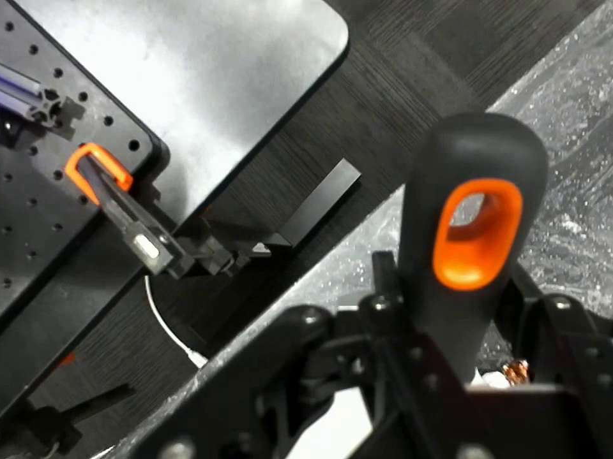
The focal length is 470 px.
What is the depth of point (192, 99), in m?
0.342
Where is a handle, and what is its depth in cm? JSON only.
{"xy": [479, 144], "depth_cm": 11.2}
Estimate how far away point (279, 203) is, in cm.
142.6
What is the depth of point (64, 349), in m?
0.334
